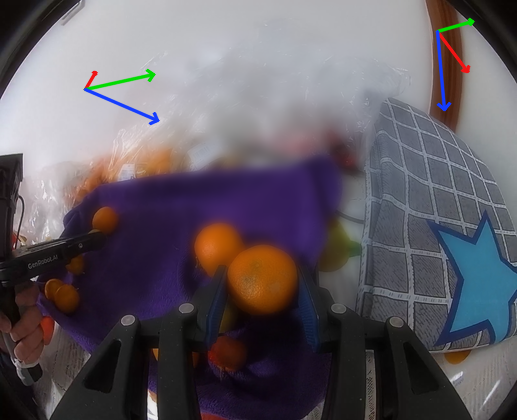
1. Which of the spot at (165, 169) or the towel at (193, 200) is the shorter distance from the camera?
Pretty sure it's the towel at (193, 200).
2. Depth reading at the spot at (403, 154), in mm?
It's roughly 168 mm from the lens.
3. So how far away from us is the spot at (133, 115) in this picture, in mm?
Roughly 274 mm.
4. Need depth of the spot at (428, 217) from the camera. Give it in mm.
Roughly 142 mm from the viewpoint.
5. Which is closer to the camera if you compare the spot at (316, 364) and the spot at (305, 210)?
The spot at (316, 364) is nearer.
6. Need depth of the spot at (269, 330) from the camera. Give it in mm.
The spot at (269, 330) sits about 115 mm away.
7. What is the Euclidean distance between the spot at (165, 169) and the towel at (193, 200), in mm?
Straight line: 99 mm.
